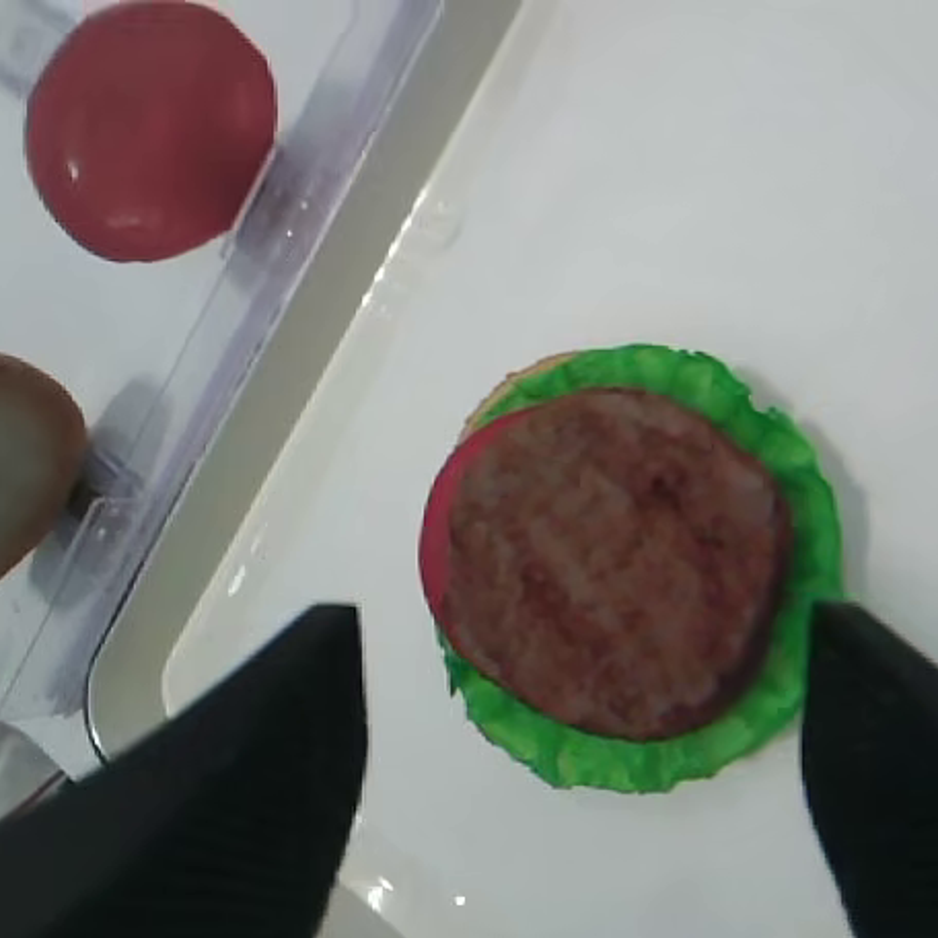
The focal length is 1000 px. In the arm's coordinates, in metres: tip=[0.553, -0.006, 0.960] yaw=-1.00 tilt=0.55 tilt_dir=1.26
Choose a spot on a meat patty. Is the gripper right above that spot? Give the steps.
Meat patty: at (618, 535)
Spot straight below the gripper: (767, 588)
Offset right in the picture ≈ -0.037 m
Offset up in the picture ≈ 0.012 m
Picture right, in the arm's axes = (cos(yaw), sin(yaw)) = (cos(-1.00), sin(-1.00)) = (0.540, -0.841)
Picture up, in the arm's axes = (-sin(yaw), cos(yaw)) = (0.841, 0.540)
Move = offset right × picture right + offset up × picture up = -0.037 × (0.540, -0.841) + 0.012 × (0.841, 0.540) = (-0.010, 0.038) m
Goal = tip + move = (0.553, -0.006) + (-0.010, 0.038) = (0.543, 0.032) m
Length of the move = √((-0.010)² + 0.038²) = 0.039 m
Lined up (within 0.02 m)? 0.039 ≥ 0.02, so no
